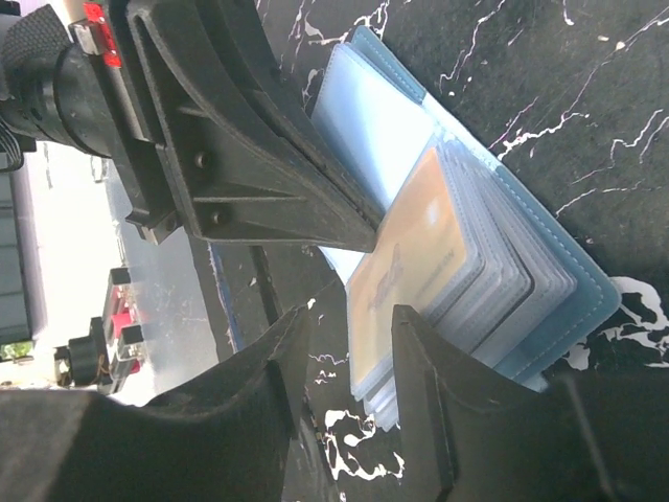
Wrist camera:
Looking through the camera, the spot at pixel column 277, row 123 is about nineteen centimetres away.
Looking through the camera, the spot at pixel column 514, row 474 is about four centimetres away.
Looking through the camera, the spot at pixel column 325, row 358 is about twenty-seven centimetres away.
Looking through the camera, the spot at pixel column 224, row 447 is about five centimetres away.
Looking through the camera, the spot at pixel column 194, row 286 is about forty-seven centimetres away.
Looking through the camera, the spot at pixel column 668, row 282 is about eleven centimetres away.
